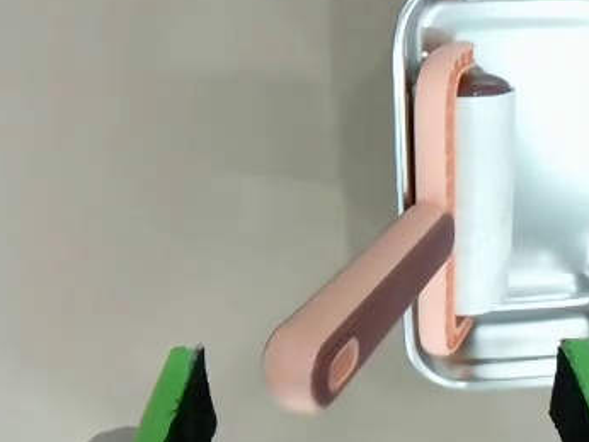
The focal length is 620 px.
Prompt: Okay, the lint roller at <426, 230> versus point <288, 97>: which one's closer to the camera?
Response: The lint roller at <426, 230>

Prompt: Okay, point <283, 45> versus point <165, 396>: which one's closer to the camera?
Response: Point <165, 396>

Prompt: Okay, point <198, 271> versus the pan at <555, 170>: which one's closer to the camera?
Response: The pan at <555, 170>

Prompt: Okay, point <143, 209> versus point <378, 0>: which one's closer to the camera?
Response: Point <378, 0>

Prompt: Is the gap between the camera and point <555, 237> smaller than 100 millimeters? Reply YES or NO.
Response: NO

